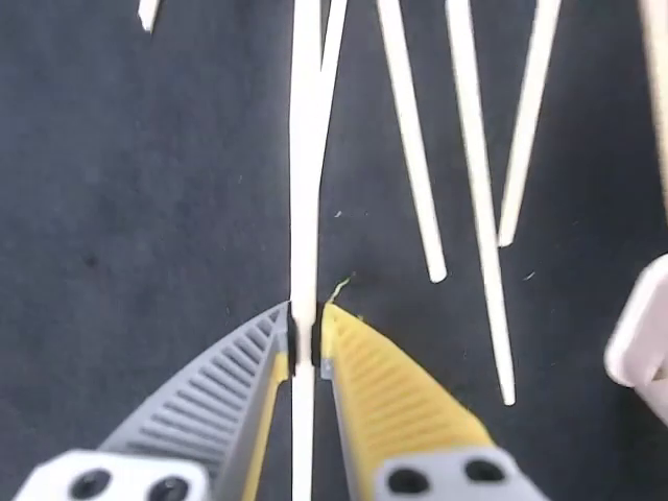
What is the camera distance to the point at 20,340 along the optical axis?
0.779ft

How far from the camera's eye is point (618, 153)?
0.198m

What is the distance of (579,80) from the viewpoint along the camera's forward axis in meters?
0.187

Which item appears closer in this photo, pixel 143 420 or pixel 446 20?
pixel 143 420

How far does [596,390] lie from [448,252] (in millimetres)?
115

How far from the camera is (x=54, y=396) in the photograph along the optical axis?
24.9 centimetres

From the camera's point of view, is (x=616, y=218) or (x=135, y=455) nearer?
(x=135, y=455)

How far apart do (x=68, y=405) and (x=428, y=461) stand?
237 mm

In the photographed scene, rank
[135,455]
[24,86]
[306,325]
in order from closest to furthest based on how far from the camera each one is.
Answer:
[135,455] → [306,325] → [24,86]

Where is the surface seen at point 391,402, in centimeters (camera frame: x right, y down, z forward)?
(1.4, 3.2, 9.6)

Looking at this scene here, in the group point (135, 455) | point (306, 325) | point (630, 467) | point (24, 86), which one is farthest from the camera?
point (630, 467)

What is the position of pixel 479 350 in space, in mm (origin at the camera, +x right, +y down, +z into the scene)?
(78, 53, 236)

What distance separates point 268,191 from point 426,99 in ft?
0.247

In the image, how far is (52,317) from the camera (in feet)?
0.763

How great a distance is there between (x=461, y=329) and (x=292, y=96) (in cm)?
13.5

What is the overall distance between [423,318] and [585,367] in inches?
3.47

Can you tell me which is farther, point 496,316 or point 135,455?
point 496,316

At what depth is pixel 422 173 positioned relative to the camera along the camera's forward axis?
203 millimetres

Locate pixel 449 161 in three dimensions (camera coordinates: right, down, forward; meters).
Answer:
(0.053, -0.035, 0.201)

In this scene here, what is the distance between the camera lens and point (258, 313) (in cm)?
22.9

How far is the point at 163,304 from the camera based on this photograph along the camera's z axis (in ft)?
0.749

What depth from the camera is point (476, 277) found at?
0.727 ft

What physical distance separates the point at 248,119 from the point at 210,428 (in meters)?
0.137
